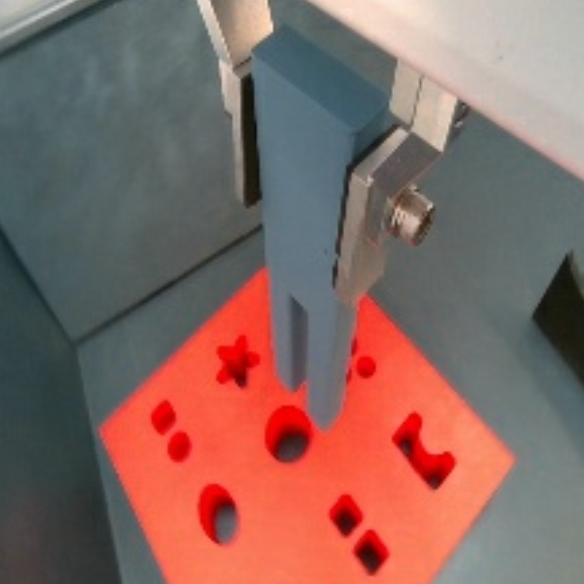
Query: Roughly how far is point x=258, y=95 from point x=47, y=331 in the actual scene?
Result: 371 millimetres.
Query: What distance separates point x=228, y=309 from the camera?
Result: 381 millimetres.
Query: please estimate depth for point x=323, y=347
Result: 179 millimetres.
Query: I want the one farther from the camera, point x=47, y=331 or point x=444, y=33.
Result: Point x=47, y=331.
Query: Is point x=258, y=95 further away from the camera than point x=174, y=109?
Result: No.
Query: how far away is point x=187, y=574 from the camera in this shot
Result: 292 millimetres.
